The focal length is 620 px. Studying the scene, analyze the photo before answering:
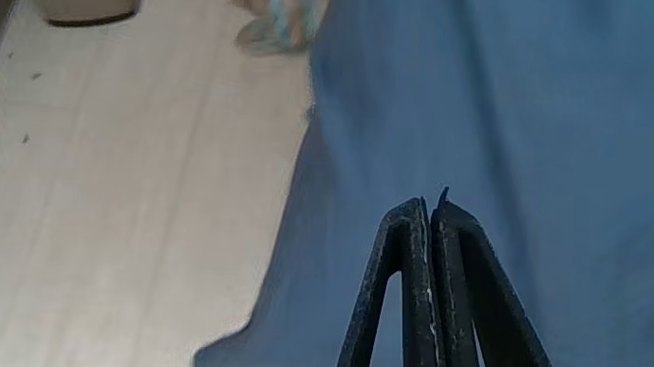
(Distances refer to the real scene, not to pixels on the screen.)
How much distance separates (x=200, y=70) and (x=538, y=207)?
941mm

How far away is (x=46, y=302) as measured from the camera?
1.027m

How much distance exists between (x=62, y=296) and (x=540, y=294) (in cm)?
90.4

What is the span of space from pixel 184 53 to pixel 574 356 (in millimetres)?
1016

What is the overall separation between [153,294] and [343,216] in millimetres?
755

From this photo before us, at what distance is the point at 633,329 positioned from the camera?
30.0 centimetres

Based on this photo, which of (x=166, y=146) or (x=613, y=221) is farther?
(x=166, y=146)

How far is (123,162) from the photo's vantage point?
1.114 meters

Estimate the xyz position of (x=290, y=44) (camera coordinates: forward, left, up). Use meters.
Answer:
(1.166, 0.065, 0.251)

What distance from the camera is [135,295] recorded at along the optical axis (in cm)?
102.3

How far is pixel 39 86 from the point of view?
117.8 cm

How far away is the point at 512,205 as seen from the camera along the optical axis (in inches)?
12.99

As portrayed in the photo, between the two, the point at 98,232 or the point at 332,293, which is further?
the point at 98,232

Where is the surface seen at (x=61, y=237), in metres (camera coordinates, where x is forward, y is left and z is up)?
(1.067, 0.443, -0.092)

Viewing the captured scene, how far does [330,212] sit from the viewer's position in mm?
348

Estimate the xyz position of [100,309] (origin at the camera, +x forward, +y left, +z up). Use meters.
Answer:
(1.018, 0.366, -0.205)

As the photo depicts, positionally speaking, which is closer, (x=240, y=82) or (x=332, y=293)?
(x=332, y=293)

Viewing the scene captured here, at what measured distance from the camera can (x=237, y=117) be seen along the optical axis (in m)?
1.136

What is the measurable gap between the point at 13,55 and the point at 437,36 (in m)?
1.063

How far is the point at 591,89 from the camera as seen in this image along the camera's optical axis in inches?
13.20

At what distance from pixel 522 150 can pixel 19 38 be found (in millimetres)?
1137
